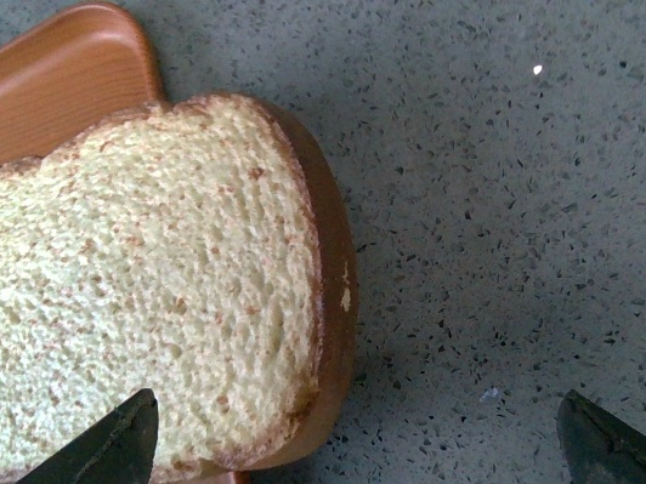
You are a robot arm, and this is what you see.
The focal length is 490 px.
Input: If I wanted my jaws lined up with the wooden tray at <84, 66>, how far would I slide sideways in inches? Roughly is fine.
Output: Left by 4 in
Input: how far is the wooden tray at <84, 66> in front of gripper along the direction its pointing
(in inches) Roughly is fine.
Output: 6 in
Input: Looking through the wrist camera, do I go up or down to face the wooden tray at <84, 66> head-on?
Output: Up
